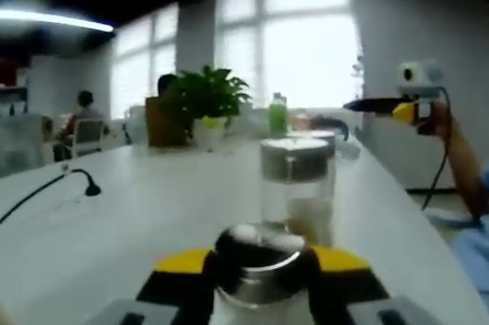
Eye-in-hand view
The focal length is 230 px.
Taking depth into account, what's the distance between the green bottle at <276, 108> and the silver metal cap at <292, 160>? I need it in mm. Digits only. 651
Quick one: depth of the silver metal cap at <292, 160>? I need it in mm. Digits only. 162
the green plant at <214, 94> broader than 600 millimetres No.
